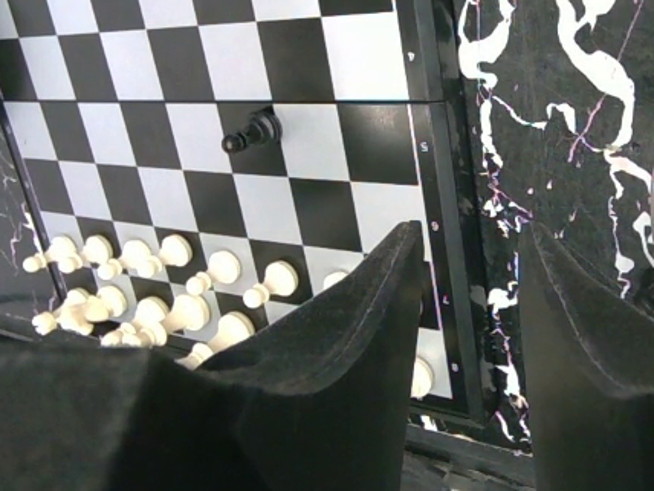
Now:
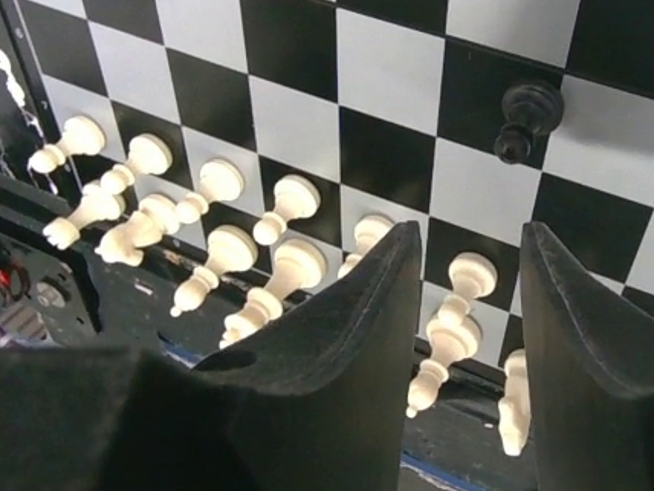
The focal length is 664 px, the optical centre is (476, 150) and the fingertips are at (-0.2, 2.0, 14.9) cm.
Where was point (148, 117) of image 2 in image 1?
[95, 221]
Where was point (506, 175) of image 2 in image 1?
[274, 188]
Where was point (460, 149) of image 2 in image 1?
[247, 178]
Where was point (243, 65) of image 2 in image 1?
[133, 161]
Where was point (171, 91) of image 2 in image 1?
[104, 196]
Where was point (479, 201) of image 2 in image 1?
[269, 215]
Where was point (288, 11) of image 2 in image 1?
[145, 115]
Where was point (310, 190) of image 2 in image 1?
[183, 243]
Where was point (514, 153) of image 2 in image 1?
[233, 147]
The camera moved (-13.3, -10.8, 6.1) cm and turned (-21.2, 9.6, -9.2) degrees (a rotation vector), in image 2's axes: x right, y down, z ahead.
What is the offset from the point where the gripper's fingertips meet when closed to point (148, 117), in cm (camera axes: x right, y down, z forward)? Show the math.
In image 1: (95, 221)
Lens distortion: small
Corrected for the turn = (95, 221) rotated by (21.2, -9.6, 9.2) degrees = (-83, -121)
Parallax in y = -121 − 117 = -238 px
Pixels from centre = -121 − 150 = -271 px
Depth = (focal length × move down − pixels from centre × move ahead) / parallax = (664 × (-10.8) − (-271) × 6.1) / (-238) = (-7171.2 − (-1653.1)) / (-238) = -5518.1 / (-238) = 23.2 cm
Right of the camera = (x − centre x) × depth / focal length = (148 − 476) × 23.2 / 664 = -11.5 cm
Down from the camera = (y − centre y) × depth / focal length = (117 − 150) × 23.2 / 664 = -1.2 cm
From the fingertips = (right, down, depth) − fingertips = (-11.5, -1.2, 23.2) − (-0.2, 2.0, 14.9) = (-11.3, -3.2, 8.3) cm
Would closing now pinch that exact spot? no
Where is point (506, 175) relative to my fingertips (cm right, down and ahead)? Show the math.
In image 1: (274, 188)
Lens distortion: small
Corrected for the turn = (274, 188) rotated by (21.2, -9.6, 9.2) degrees = (144, -119)
Parallax in x = 144 − 506 = -362 px
Pixels from centre = 144 − 476 = -332 px
Depth = (focal length × move right − pixels from centre × move ahead) / parallax = (664 × (-13.3) − (-332) × 6.1) / (-362) = (-8831.2 − (-2025.2)) / (-362) = -6806 / (-362) = 18.8 cm
Right of the camera = (x − centre x) × depth / focal length = (506 − 476) × 18.8 / 664 = 0.8 cm
Down from the camera = (y − centre y) × depth / focal length = (175 − 150) × 18.8 / 664 = 0.7 cm
From the fingertips = (right, down, depth) − fingertips = (0.8, 0.7, 18.8) − (-0.2, 2.0, 14.9) = (1.0, -1.3, 3.9) cm
Would closing now pinch that exact spot? no
